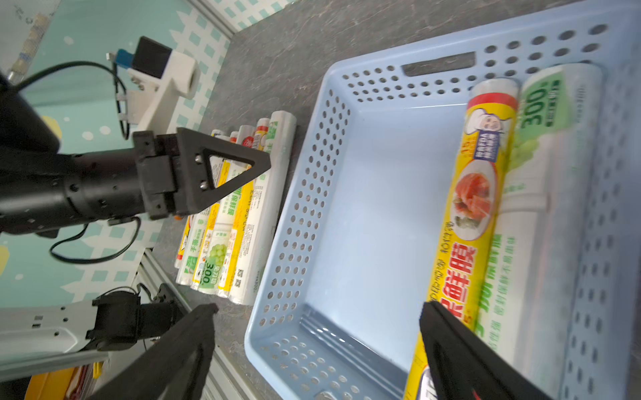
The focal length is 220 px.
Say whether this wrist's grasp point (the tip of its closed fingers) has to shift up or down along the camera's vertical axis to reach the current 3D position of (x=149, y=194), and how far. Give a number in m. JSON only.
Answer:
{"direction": "up", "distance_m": 0.050}

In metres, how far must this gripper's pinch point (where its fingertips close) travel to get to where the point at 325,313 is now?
0.221

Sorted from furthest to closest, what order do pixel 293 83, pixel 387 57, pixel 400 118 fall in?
pixel 293 83
pixel 400 118
pixel 387 57

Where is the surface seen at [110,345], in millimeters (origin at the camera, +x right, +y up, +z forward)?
(-351, -241, 382)

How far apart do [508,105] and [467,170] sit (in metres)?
0.066

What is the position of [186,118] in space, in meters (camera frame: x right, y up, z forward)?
(-0.428, 0.235, 0.745)

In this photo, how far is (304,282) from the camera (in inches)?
12.10

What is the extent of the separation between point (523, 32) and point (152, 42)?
0.310 metres

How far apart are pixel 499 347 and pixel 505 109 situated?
0.603ft

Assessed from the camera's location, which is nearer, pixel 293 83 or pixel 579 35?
pixel 579 35

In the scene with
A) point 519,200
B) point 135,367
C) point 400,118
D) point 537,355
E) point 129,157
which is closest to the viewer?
point 135,367

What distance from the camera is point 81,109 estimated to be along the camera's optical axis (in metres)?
0.561

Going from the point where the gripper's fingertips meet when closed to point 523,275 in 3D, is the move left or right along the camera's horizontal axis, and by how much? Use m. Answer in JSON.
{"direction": "right", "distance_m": 0.149}

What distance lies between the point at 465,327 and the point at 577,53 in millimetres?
232

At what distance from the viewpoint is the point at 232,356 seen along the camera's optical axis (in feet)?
1.223

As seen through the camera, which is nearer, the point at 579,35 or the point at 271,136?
the point at 579,35

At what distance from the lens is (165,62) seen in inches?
8.01

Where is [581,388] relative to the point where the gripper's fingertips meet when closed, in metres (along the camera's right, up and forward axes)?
(0.151, -0.053, 0.032)

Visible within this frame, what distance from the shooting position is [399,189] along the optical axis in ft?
0.916

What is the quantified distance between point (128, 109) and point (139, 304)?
1.376 feet

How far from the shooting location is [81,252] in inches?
23.54

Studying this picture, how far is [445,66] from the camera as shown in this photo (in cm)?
22.9

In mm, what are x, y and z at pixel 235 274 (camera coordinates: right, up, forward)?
(-124, -117, 348)

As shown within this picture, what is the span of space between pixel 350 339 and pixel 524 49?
0.314 metres

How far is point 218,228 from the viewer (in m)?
0.411

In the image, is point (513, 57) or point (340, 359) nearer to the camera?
point (513, 57)

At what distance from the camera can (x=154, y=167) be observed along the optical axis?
0.572ft
